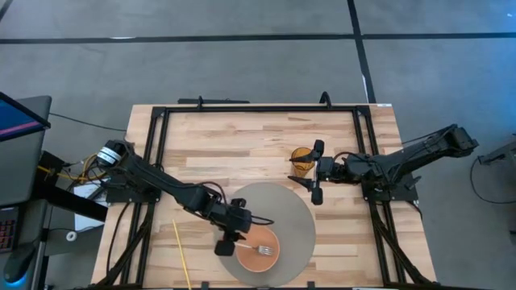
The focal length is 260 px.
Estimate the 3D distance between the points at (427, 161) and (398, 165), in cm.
13.6
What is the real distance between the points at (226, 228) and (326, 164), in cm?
34.2
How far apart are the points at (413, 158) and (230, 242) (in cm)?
56.9
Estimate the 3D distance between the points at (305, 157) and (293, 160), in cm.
4.1
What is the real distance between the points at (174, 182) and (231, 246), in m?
0.253
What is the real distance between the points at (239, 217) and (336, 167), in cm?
31.3
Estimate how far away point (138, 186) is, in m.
0.880
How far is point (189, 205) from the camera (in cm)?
66.9
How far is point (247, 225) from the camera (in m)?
0.733
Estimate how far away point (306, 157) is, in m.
0.778
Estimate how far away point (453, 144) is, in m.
0.722
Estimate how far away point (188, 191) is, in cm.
67.8
